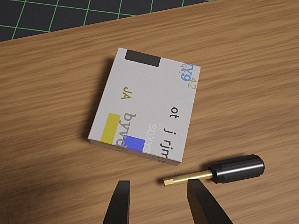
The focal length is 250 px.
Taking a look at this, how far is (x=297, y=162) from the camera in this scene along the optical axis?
0.290 meters

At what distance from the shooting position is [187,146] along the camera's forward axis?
0.290m

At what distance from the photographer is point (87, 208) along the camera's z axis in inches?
10.40

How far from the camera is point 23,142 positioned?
28.4 centimetres

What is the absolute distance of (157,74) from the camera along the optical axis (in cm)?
28.0

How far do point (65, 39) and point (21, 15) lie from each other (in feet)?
0.246

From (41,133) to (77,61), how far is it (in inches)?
3.93

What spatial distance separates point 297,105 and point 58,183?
11.69 inches

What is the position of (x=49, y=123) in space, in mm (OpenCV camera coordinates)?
(-116, 14, 292)

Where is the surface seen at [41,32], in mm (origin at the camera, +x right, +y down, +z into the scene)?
(-144, -105, 335)

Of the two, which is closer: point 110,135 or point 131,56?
point 110,135

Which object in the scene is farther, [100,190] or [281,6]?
[281,6]

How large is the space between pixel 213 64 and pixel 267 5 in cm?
13.2

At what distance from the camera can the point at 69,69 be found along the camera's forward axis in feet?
1.037

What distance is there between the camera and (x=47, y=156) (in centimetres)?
28.0

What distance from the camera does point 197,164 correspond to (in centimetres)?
28.4

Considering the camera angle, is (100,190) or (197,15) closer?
(100,190)
